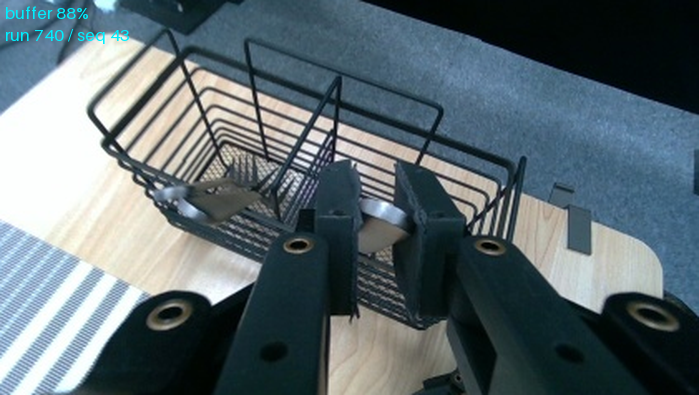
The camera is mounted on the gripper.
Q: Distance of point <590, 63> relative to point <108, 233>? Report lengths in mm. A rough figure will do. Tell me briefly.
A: Estimated: 1297 mm.
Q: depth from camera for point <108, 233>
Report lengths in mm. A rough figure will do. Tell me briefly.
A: Depth: 286 mm.
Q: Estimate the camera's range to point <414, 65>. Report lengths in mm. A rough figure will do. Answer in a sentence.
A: That's 1298 mm.
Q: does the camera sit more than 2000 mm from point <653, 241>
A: No.
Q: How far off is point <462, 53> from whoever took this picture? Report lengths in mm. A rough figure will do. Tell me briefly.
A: 1345 mm, roughly.
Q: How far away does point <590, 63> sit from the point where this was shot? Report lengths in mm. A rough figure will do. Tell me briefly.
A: 1085 mm from the camera.
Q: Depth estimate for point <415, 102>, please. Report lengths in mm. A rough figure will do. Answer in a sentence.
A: I'd estimate 1235 mm.
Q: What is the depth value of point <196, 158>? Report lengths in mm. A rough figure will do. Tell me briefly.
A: 297 mm or so.
